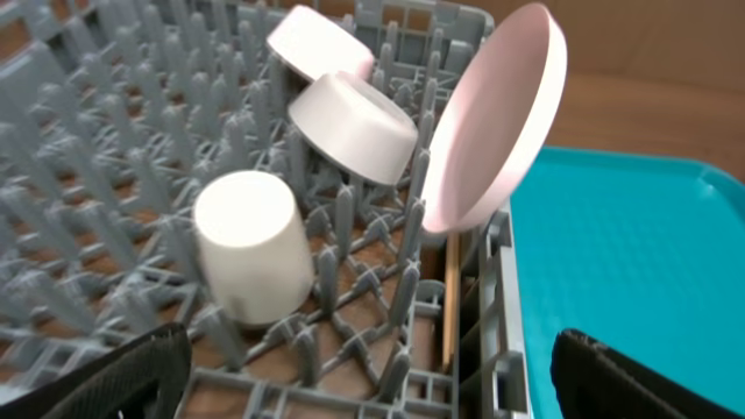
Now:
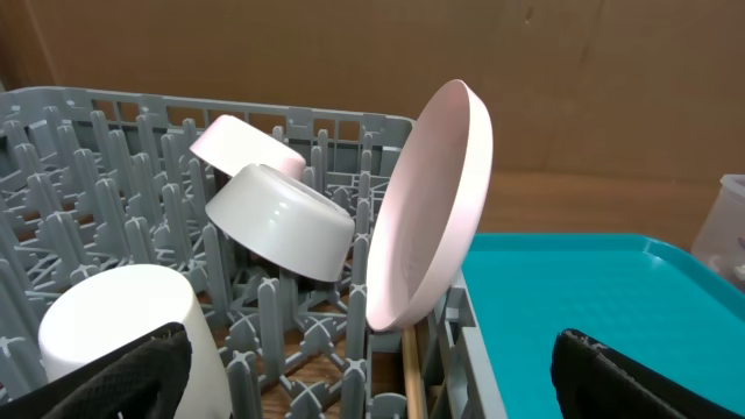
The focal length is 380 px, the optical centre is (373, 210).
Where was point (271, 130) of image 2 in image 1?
[342, 19]
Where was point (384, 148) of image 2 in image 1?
[453, 42]
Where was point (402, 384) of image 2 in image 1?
[443, 272]
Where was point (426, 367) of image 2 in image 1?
[465, 264]
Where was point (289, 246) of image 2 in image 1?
[361, 155]
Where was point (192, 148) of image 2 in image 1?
[270, 41]
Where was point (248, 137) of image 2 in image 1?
[325, 36]
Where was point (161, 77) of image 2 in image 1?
out of view
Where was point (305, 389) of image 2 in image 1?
[368, 269]
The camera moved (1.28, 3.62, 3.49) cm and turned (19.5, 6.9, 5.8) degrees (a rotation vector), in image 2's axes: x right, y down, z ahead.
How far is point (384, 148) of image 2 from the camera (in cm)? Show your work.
Match in image 1: (453, 42)
Lens distortion: small
Corrected for the turn = (453, 42) rotated by (-19.5, -6.9, -5.8) degrees = (392, 178)
Shift in y = 178 - 148 = 30 px
Pixels from centre = 178 - 210 = -32 px
Depth = (focal length × move down - pixels from centre × move ahead) / shift = (380 × 3.62 - (-32) × 3.49) / 30 = (1375.6 - (-111.68)) / 30 = 1487.28 / 30 = 49.6 cm
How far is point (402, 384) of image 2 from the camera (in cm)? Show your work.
Match in image 1: (443, 272)
Lens distortion: small
Corrected for the turn = (443, 272) rotated by (-19.5, -6.9, -5.8) degrees = (415, 410)
Shift in y = 410 - 384 = 26 px
Pixels from centre = 410 - 210 = 200 px
Depth = (focal length × move down - pixels from centre × move ahead) / shift = (380 × 3.62 - 200 × 3.49) / 26 = (1375.6 - 698) / 26 = 677.6 / 26 = 26.1 cm
